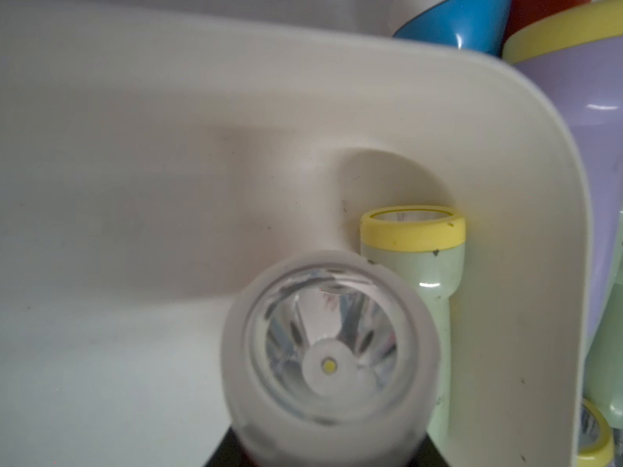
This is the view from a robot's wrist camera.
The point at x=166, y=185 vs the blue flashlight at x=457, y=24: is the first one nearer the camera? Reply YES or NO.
NO
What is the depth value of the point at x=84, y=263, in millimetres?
about 116 mm
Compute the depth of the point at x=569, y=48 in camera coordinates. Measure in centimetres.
about 7.8 cm
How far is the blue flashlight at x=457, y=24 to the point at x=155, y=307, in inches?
about 6.6 in
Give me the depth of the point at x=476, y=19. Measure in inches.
about 3.8 in
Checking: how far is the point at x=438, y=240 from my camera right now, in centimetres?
about 10.1 cm
